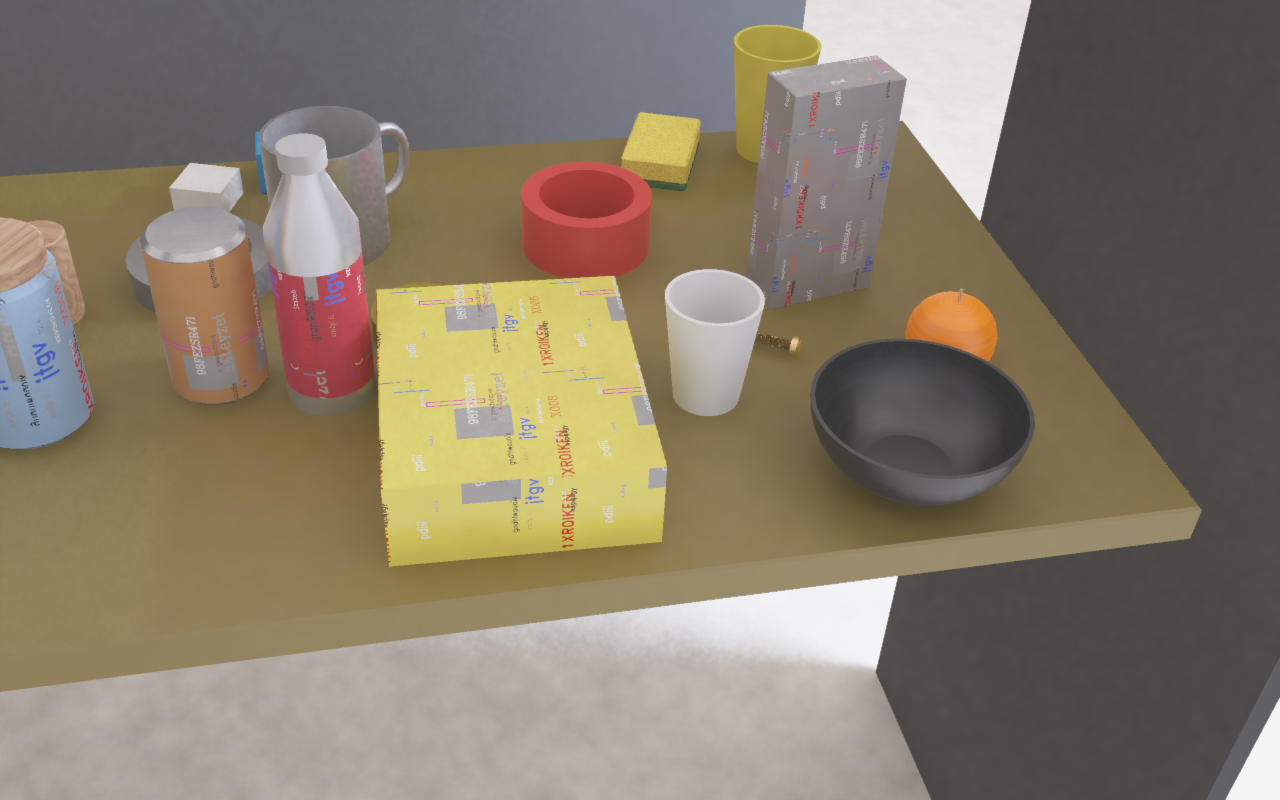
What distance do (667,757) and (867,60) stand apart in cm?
104.8

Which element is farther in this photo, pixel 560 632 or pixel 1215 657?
pixel 560 632

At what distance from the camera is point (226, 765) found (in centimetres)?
169.5

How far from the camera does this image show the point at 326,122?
1064 millimetres

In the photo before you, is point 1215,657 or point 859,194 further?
point 1215,657

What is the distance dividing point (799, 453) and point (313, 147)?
371mm

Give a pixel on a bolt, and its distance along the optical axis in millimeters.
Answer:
(780, 343), 983 millimeters

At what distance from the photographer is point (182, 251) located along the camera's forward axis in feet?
2.764

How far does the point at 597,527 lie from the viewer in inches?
32.00

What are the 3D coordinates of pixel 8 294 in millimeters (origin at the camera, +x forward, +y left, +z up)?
(803, 379, 63)

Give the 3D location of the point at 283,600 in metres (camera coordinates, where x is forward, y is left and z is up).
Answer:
(0.781, 0.208, -0.117)

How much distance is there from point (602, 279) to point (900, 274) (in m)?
0.274

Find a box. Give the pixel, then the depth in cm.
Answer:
[823, 178], 97.5 cm

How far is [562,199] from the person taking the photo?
1105 mm

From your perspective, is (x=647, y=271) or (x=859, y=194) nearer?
(x=859, y=194)

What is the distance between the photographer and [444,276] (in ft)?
3.447

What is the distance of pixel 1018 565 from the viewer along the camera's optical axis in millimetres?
1394

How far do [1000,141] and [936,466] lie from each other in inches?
22.30

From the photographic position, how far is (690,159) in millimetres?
1172
